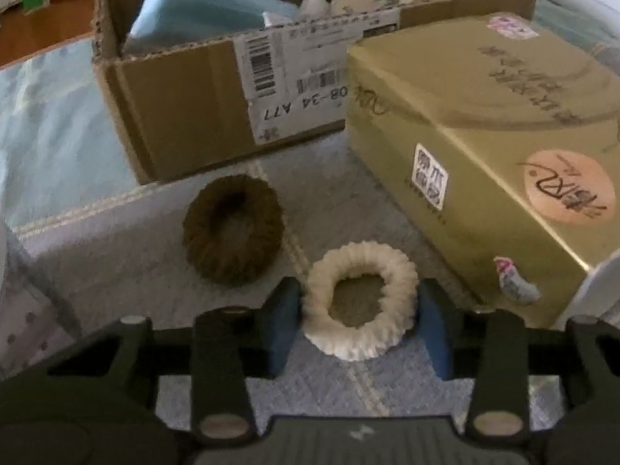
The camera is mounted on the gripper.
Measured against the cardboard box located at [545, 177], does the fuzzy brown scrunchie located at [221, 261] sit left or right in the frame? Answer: Left
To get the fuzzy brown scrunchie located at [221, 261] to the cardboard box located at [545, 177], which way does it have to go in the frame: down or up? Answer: Up
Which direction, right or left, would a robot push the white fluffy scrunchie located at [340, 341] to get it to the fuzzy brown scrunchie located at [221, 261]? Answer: Left
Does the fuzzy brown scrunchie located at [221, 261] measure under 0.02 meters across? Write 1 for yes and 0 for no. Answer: 0
